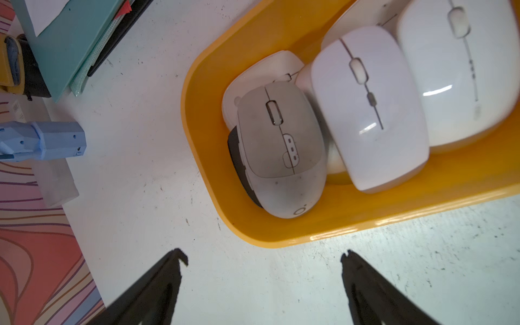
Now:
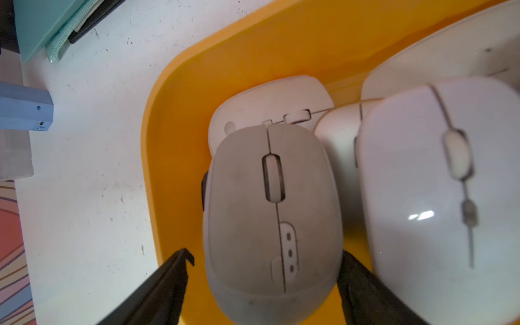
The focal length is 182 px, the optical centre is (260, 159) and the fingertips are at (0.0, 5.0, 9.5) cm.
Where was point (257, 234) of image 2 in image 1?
[271, 145]
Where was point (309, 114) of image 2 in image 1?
[290, 76]
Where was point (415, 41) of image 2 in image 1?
[347, 8]
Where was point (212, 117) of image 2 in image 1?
[223, 97]
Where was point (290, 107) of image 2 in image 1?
[276, 74]
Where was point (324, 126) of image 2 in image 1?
[300, 80]
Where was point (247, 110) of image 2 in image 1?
[247, 84]
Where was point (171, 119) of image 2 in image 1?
[198, 104]
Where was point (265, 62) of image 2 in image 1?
[254, 48]
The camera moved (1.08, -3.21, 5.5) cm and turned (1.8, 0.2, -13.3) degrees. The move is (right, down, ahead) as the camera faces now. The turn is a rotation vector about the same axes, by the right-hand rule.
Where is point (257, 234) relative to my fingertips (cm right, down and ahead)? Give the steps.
Same point in image 1: (271, 145)
Lens distortion: small
With the camera's turn undone = (271, 145) rotated by (-1.8, -0.2, 13.3) degrees = (273, 154)
Shift in y = 154 − 234 = -80 px
Pixels from centre = 154 − 159 = -5 px
Depth = (focal length × move down − pixels from centre × move ahead) ÷ shift = (182 × (-3.21) − (-5) × 5.5) ÷ (-80) = (-584.22 − (-27.5)) ÷ (-80) = -556.72 ÷ (-80) = 7.0 cm
Right of the camera ≈ -0.1 cm
Down from the camera ≈ 2.7 cm
From the fingertips = (right, down, depth) − fingertips = (-0.1, 2.7, 7.0) − (0.0, 5.0, 9.5) = (-0.1, -2.3, -2.5) cm
Between the fingers? no
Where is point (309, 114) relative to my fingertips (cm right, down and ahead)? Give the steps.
Same point in image 1: (290, 76)
Lens distortion: small, but non-square pixels can throw off triangulation
Estimated depth ≈ 11.3 cm
Right of the camera = (x − centre x) × depth ÷ focal length = (309 − 260) × 11.3 ÷ 182 = 3.0 cm
Down from the camera = (y − centre y) × depth ÷ focal length = (114 − 159) × 11.3 ÷ 182 = -2.8 cm
From the fingertips = (right, down, depth) − fingertips = (3.0, -2.8, 11.3) − (0.0, 5.0, 9.5) = (3.0, -7.8, 1.8) cm
Between the fingers? no
